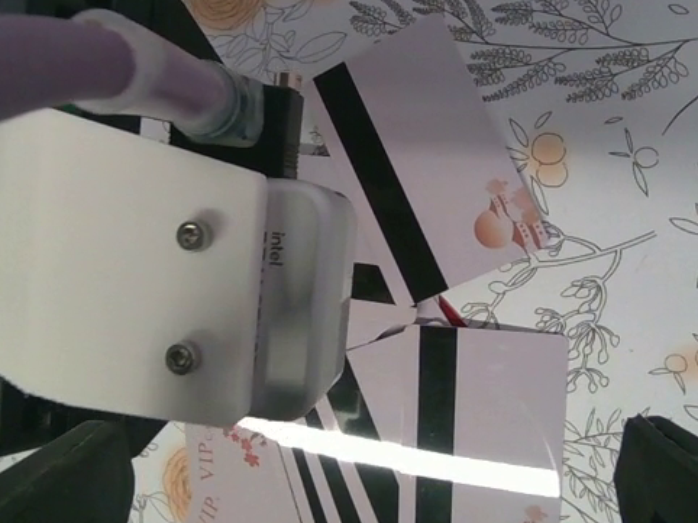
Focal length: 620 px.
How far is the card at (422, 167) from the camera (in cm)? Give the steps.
Physical size ≈ 8.4 cm
Endpoints: (365, 52), (476, 275)
Size in the image = √((476 - 365)² + (275 - 52)²) = 249 px
Distance from the camera = focal length × physical size / size in the image = 620 × 8.4 / 249 = 20.9 cm
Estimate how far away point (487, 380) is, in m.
0.208
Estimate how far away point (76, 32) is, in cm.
6.5
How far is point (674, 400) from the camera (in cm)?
19.1
